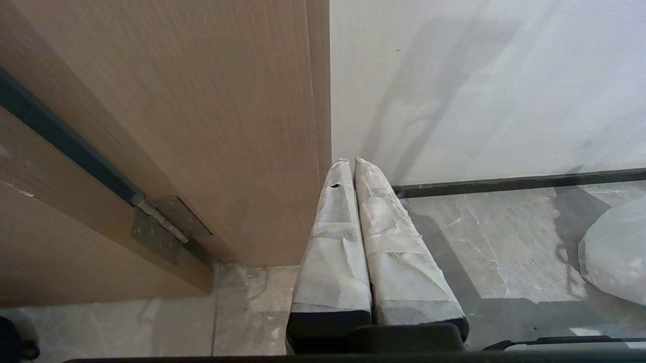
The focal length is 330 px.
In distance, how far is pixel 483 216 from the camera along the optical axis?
0.796 meters

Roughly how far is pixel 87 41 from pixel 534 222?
893mm

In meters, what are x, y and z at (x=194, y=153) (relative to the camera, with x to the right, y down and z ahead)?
(-0.138, -0.036, 0.352)

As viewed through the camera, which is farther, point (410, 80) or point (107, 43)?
point (410, 80)

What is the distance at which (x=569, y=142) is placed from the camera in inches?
26.68

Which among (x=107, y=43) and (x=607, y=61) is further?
(x=607, y=61)

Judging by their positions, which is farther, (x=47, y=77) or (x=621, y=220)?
(x=621, y=220)

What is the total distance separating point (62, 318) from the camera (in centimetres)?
69.9

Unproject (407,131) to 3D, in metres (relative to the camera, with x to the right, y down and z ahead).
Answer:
(0.154, -0.102, 0.604)

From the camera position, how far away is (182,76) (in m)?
0.261

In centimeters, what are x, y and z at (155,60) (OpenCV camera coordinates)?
(-12.7, -9.5, 24.7)

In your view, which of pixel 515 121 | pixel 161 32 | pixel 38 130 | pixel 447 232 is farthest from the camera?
pixel 447 232

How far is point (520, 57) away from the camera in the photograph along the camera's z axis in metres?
0.467

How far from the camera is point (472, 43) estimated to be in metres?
0.441

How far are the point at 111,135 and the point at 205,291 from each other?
0.432 metres

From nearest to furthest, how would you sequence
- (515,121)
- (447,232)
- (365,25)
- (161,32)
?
(161,32), (365,25), (515,121), (447,232)

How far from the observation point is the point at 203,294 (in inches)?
26.80

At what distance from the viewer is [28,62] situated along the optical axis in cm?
25.0

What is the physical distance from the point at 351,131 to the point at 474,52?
23.1 centimetres

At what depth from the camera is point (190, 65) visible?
0.252 metres

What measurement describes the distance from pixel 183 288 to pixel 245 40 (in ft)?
1.758

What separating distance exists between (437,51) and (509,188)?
0.525 meters

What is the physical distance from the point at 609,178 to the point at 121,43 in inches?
41.23
